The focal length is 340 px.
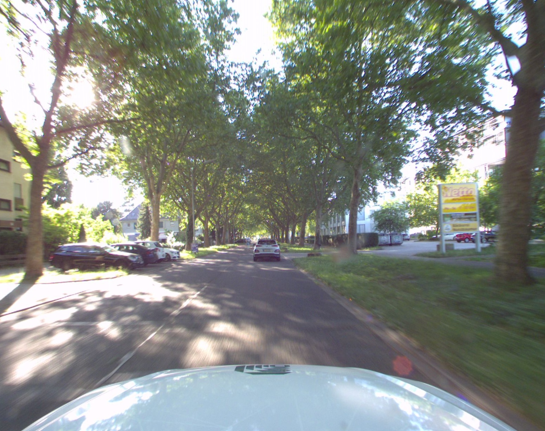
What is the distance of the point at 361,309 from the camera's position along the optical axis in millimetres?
7086

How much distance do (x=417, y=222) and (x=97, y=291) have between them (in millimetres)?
59907

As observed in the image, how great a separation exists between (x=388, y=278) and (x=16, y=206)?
28516mm

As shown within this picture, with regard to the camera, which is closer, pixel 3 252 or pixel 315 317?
pixel 315 317

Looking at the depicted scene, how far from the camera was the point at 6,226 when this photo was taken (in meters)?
22.1

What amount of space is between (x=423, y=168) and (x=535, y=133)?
1659cm

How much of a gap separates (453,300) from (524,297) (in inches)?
66.0

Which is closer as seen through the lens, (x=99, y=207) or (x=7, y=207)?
(x=7, y=207)

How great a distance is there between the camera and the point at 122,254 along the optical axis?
55.4 ft

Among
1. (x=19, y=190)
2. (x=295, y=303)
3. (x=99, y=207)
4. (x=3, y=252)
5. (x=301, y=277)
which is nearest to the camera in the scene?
(x=295, y=303)

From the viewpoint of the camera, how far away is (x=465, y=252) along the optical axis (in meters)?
21.4

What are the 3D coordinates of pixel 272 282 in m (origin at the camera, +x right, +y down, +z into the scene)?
(-0.03, 2.32, 11.59)

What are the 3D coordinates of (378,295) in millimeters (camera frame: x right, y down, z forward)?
(2488, 1881, 8006)

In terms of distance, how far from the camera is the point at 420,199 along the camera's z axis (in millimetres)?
56525

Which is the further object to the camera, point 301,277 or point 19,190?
point 19,190

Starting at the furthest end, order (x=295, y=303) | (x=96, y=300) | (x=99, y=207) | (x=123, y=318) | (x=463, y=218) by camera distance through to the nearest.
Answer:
(x=99, y=207) → (x=463, y=218) → (x=96, y=300) → (x=295, y=303) → (x=123, y=318)

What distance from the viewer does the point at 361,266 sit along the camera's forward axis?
555 inches

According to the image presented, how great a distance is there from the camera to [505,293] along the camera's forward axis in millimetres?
7579

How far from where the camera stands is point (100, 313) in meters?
6.99

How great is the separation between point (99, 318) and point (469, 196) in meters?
23.5

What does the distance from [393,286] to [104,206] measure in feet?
247

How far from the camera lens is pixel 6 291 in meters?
10.1

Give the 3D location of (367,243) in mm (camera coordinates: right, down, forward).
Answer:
(10169, 3076, 36746)
